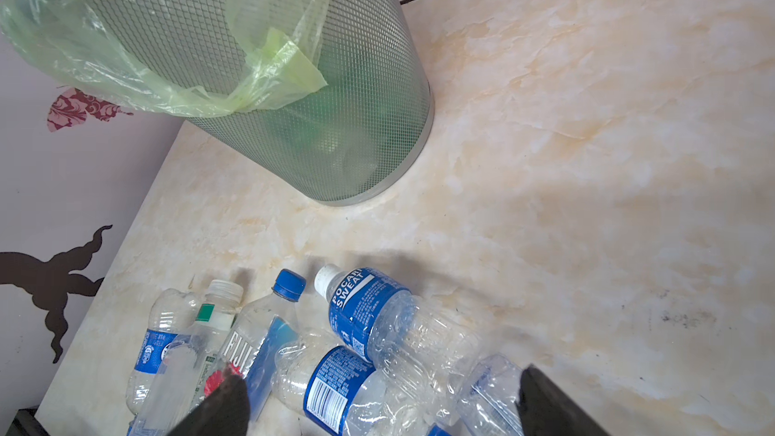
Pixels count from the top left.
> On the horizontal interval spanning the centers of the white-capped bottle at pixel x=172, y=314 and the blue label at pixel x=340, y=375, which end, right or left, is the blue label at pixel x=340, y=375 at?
right
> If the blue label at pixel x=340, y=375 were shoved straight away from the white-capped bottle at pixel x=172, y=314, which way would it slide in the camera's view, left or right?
right
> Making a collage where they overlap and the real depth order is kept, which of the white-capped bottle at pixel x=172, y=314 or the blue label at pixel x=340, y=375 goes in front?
the blue label
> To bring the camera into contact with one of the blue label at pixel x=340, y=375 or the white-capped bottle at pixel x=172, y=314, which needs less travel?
the blue label
